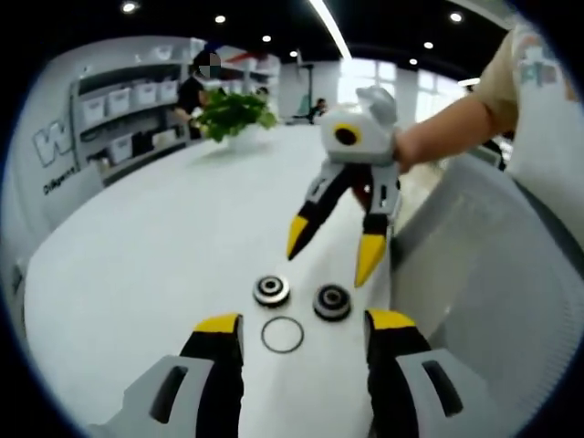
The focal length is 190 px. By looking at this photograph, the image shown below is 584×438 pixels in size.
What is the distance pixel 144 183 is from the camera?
0.57 meters

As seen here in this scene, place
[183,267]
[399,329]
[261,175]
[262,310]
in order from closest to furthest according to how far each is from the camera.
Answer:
1. [399,329]
2. [262,310]
3. [183,267]
4. [261,175]

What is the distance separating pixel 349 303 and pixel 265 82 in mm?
4352

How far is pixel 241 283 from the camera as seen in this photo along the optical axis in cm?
23.9

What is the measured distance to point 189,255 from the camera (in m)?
0.28

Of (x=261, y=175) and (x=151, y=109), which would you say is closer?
(x=261, y=175)

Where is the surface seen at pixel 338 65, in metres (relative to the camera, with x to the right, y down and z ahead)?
(0.953, -3.733, 3.364)

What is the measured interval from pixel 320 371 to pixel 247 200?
369 millimetres

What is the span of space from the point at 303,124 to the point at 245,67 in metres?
2.02

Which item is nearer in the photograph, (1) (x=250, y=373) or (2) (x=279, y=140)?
(1) (x=250, y=373)

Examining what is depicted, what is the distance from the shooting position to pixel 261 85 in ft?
10.37

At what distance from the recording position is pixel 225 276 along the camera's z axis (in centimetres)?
24.8

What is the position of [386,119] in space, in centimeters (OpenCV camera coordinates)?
(8.9, -10.6, 16.2)

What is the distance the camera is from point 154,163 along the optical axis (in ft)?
2.72

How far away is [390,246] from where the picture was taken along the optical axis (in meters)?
0.32

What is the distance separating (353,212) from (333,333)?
0.845ft

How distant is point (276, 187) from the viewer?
0.48 metres
